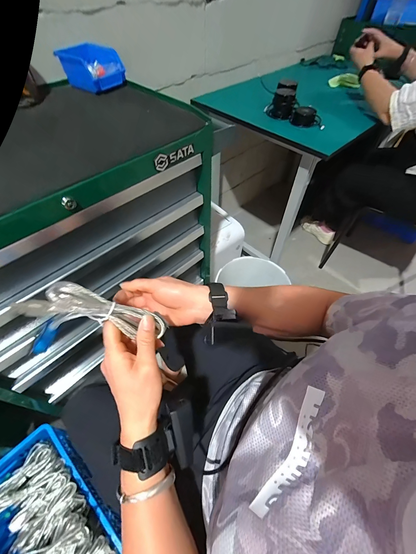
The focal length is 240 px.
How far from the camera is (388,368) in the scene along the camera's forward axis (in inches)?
8.62

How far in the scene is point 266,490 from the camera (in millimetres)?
210

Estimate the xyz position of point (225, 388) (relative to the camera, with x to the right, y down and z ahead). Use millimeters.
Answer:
(36, 224, 488)

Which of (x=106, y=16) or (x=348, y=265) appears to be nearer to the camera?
(x=106, y=16)

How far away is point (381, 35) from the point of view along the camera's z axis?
36.83 inches

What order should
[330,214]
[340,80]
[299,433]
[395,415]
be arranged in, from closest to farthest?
[395,415] < [299,433] < [340,80] < [330,214]

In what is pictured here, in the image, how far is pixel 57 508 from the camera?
1.954ft

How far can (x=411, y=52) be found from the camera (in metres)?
0.895

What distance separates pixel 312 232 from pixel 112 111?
1316 millimetres

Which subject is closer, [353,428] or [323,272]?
[353,428]

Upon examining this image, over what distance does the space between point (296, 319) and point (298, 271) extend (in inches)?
44.48

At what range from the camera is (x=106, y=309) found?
0.923 ft

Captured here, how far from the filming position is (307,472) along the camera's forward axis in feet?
0.695

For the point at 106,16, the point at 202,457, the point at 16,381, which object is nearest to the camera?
the point at 202,457

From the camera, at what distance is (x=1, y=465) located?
0.699 metres

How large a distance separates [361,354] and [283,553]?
17.1cm

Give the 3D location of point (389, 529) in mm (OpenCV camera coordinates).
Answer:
(104, 146, 140)

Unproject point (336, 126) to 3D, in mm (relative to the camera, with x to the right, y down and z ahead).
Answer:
(449, -526, 851)

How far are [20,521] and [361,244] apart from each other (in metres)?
1.794

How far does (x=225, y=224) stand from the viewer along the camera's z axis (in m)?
1.042

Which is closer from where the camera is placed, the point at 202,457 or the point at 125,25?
the point at 202,457

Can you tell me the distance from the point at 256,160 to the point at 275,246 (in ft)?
1.753

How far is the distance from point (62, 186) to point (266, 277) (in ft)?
2.685
